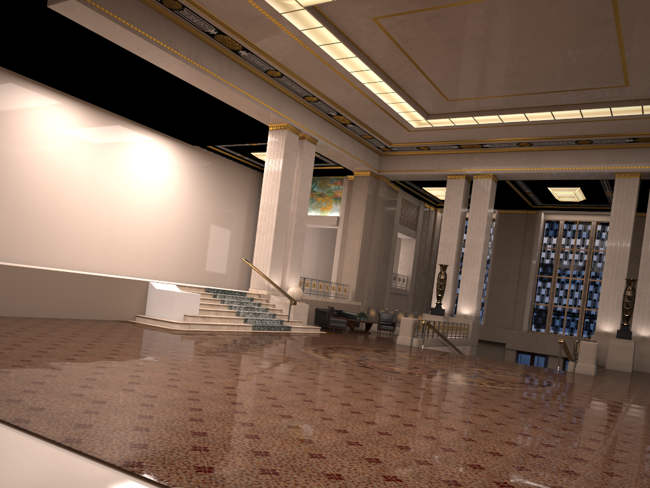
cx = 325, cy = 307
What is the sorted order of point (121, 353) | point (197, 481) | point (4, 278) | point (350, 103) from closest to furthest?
1. point (197, 481)
2. point (121, 353)
3. point (4, 278)
4. point (350, 103)

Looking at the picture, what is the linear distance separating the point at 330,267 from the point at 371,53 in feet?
58.2

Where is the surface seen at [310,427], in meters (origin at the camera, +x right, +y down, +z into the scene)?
(-0.12, 0.99, 4.65)

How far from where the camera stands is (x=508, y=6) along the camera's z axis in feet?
37.4

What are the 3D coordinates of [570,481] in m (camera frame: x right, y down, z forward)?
(1.75, 1.23, 3.99)

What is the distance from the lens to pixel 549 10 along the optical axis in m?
11.4

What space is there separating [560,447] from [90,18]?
12.3 meters

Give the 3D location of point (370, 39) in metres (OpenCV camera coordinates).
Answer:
(1.10, -6.51, 13.55)

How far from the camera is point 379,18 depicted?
12.5 metres

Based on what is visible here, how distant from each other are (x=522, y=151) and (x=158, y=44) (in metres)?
12.9

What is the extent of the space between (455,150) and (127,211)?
12.2 meters

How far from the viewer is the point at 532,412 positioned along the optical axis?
270 inches

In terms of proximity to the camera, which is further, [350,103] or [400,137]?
[400,137]

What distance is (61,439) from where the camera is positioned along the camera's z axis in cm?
351

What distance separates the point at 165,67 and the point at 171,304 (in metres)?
6.10

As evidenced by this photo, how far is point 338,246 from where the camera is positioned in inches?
941

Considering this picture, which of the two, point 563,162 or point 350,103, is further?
point 563,162

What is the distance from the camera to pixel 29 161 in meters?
16.5

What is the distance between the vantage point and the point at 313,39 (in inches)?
538

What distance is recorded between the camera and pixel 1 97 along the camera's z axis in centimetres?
1563

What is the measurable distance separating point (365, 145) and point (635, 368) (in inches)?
484

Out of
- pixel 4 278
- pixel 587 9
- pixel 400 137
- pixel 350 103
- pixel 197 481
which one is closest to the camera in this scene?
pixel 197 481
